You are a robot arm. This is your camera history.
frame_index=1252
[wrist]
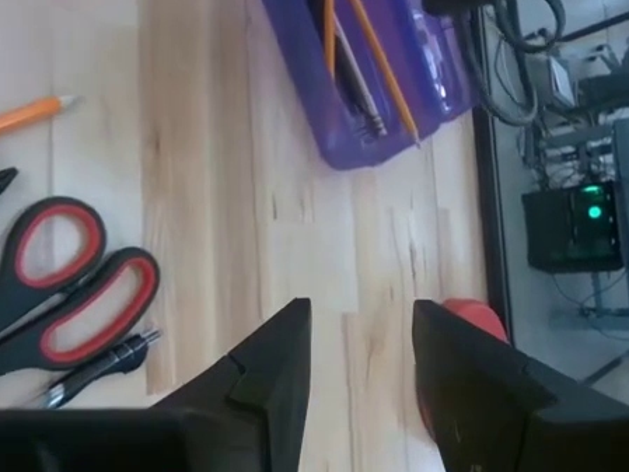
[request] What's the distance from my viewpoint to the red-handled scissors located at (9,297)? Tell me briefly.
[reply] 20 centimeters or so.
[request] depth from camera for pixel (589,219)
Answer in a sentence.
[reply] Its depth is about 249 centimeters.
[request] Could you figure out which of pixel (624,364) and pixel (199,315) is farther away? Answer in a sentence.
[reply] The farther one is pixel (624,364).
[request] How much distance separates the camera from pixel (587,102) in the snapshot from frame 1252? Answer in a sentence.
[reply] That's 299 centimeters.
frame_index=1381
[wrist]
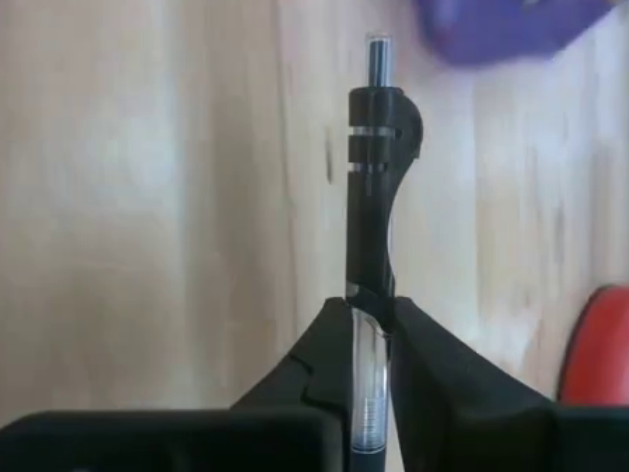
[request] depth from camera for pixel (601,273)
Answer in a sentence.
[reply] The camera is 28 centimeters from pixel (601,273).
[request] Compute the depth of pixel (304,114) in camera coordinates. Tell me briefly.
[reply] About 14 centimeters.
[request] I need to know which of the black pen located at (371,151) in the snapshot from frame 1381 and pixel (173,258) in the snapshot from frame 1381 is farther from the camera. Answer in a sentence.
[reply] Pixel (173,258) in the snapshot from frame 1381 is farther.
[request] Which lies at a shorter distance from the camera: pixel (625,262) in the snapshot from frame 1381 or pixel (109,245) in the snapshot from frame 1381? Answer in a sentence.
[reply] That would be pixel (109,245) in the snapshot from frame 1381.
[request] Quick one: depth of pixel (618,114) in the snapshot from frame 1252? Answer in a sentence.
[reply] I'd estimate 278 centimeters.
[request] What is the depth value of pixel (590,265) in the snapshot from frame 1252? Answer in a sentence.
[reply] I'd say 249 centimeters.
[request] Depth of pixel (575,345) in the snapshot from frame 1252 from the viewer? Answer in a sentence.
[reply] It's 306 centimeters away.
